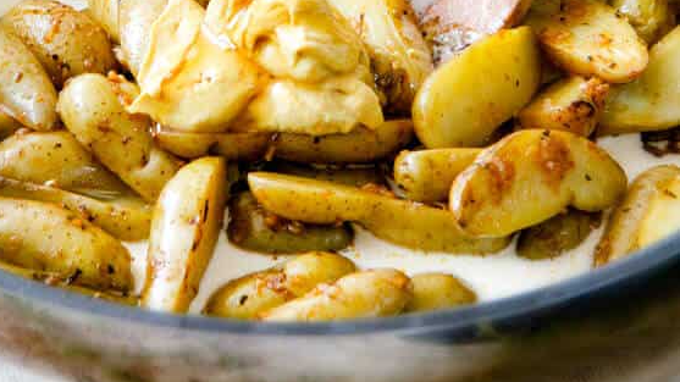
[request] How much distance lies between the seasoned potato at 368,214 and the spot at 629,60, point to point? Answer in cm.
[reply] 7.6
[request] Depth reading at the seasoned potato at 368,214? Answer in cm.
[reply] 59.9
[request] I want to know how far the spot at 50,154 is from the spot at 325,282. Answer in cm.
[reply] 8.1
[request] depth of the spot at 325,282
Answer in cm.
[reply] 57.8
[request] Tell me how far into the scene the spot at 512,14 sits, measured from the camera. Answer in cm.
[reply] 64.8
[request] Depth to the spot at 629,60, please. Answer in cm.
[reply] 62.0
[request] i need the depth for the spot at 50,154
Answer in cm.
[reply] 61.8
